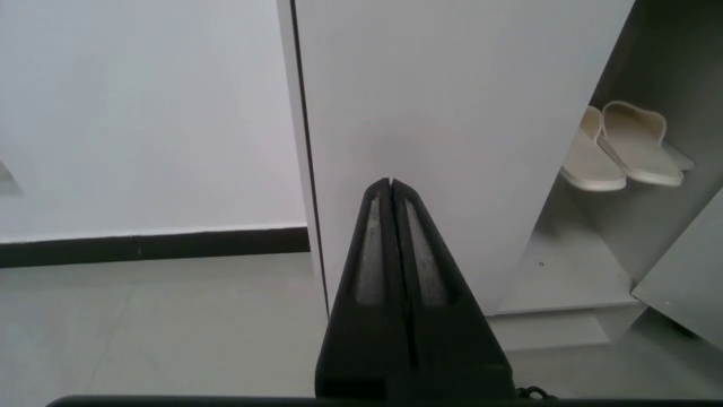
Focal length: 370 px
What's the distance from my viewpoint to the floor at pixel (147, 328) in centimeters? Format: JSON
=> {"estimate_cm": 60.1}
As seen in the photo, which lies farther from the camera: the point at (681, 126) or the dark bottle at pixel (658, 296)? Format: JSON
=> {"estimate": null}
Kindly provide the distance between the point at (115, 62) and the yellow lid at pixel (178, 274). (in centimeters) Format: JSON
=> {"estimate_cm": null}
